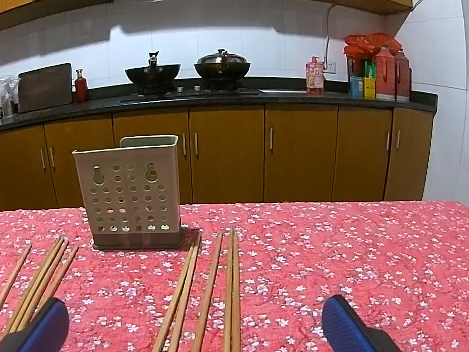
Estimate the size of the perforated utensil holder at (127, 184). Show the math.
True span ≈ 15.5 cm
Edges: (125, 137), (129, 248)
Span in pixels = √((129 - 125)² + (248 - 137)²) = 111 px
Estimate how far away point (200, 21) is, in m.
1.713
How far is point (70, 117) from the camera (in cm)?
139.1
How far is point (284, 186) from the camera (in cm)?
160.4
